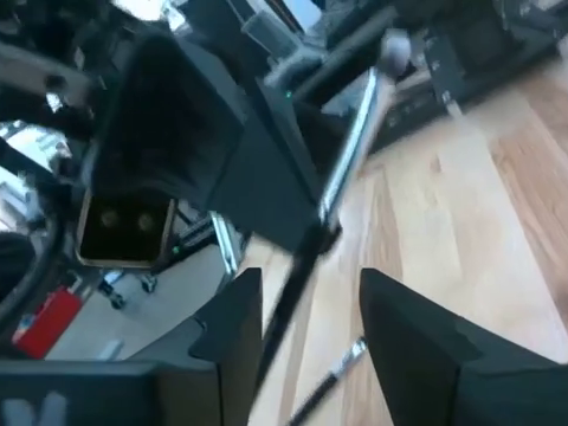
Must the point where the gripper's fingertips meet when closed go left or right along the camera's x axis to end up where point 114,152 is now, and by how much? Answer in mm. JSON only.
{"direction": "left", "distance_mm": 62}

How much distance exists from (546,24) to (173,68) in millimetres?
411

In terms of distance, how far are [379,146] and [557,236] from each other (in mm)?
268

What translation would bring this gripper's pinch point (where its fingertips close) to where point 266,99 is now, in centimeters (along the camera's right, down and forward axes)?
(-1.4, -5.7, 2.0)

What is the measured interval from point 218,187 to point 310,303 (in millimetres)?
257

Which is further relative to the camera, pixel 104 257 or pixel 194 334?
pixel 104 257

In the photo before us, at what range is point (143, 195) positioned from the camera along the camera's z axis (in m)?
0.132

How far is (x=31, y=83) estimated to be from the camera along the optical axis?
112 millimetres

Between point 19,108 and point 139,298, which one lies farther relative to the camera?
point 139,298

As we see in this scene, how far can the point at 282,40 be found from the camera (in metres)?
3.080

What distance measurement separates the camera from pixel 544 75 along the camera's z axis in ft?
1.208

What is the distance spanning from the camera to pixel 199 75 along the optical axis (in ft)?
0.379

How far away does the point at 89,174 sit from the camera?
124 mm

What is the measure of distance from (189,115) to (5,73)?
0.172 ft

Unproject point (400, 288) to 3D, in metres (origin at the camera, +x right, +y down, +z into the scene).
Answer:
(0.027, 0.018, 0.091)

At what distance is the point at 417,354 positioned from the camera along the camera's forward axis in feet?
0.238

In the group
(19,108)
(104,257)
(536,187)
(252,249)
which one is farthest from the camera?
(252,249)

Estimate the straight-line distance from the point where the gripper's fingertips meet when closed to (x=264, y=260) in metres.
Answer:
0.369

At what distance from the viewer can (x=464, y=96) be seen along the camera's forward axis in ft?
1.344

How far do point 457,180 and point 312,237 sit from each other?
0.283 m

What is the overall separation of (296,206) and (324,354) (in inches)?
8.65

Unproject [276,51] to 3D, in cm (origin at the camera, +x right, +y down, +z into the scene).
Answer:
(-6.5, -131.5, 312.8)

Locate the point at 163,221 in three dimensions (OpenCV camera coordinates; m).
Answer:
(-0.058, 0.004, 0.184)

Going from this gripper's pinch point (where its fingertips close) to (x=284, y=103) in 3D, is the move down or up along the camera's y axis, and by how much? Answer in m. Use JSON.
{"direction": "up", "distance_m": 0.059}

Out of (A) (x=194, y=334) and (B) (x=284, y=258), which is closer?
(A) (x=194, y=334)

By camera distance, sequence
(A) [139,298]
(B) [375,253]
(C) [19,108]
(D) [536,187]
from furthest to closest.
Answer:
1. (A) [139,298]
2. (B) [375,253]
3. (D) [536,187]
4. (C) [19,108]

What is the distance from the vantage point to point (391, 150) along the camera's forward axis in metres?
0.465
